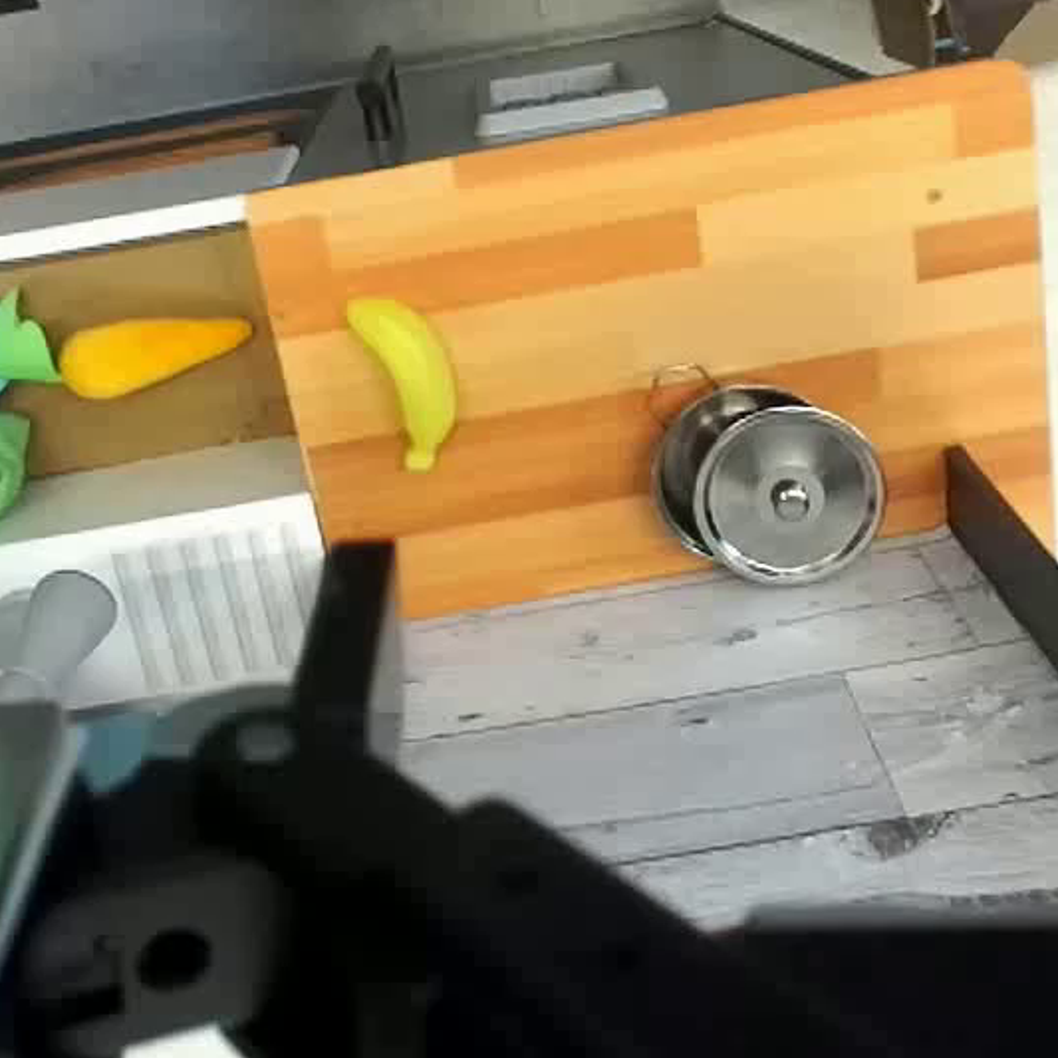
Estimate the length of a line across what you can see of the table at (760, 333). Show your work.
Actual size ≈ 39.7 cm
Edge pixels: (283, 387), (1042, 302)
Size in the image = √((1042 − 283)² + (387 − 302)²) = 764 px
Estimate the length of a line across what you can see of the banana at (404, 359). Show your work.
Actual size ≈ 8.2 cm
Edge pixels: (381, 300), (441, 449)
Size in the image = √((441 − 381)² + (449 − 300)²) = 161 px
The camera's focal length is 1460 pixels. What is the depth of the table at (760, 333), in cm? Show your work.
Depth = focal length × actual size / size in the image = 1460 × 39.7 / 764 = 75.9 cm
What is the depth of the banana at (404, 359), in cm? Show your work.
Depth = focal length × actual size / size in the image = 1460 × 8.2 / 161 = 74.4 cm
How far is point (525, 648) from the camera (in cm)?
76.6
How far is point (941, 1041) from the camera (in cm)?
8.6
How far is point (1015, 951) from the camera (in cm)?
9.4
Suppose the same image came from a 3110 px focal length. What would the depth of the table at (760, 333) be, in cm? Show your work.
Depth = focal length × actual size / size in the image = 3110 × 39.7 / 764 = 161.6 cm
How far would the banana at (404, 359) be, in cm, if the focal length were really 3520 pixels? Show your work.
Depth = focal length × actual size / size in the image = 3520 × 8.2 / 161 = 179.3 cm
